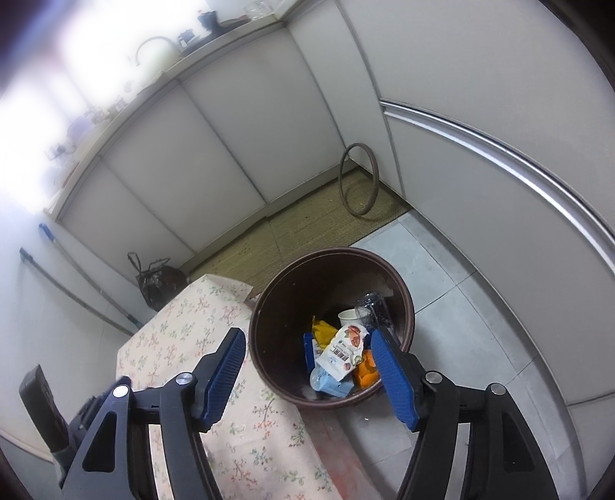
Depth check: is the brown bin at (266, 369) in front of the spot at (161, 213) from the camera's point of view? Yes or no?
yes
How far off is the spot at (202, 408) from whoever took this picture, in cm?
6.5
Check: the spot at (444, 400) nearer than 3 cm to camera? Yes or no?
no
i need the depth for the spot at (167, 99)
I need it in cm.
52.3
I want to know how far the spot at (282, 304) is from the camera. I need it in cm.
42.9
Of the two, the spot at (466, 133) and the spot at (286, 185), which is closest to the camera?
spot at (466, 133)
